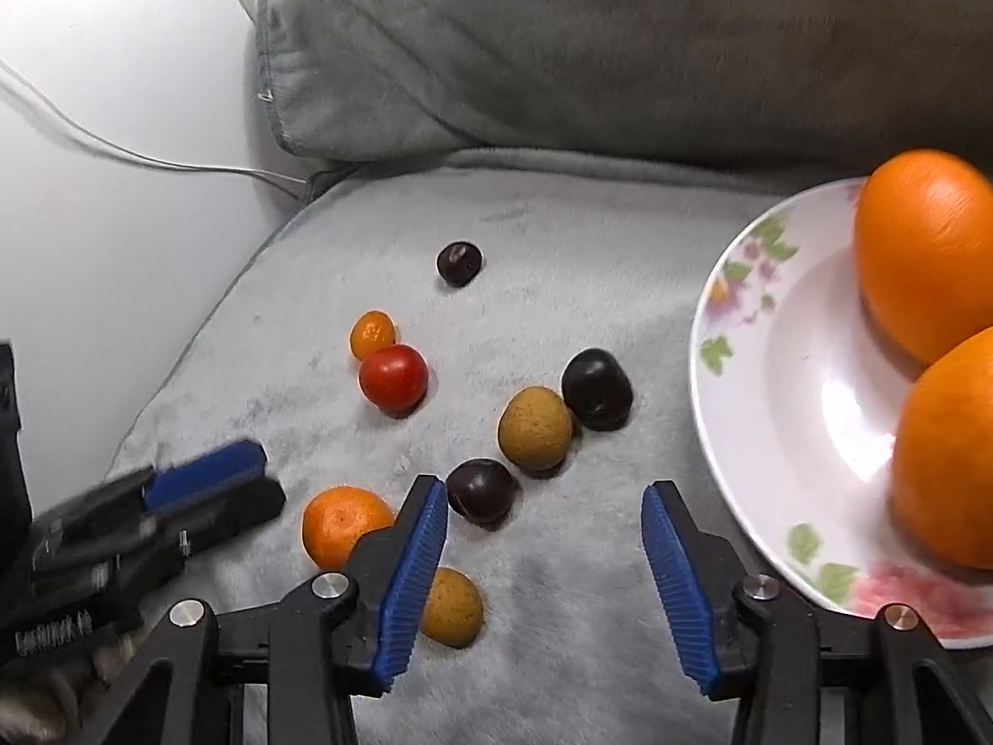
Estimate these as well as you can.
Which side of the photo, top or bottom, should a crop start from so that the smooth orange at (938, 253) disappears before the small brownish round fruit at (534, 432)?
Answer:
top
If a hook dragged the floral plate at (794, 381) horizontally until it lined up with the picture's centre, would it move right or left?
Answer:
left
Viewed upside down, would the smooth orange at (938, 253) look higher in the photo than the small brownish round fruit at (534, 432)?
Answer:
no
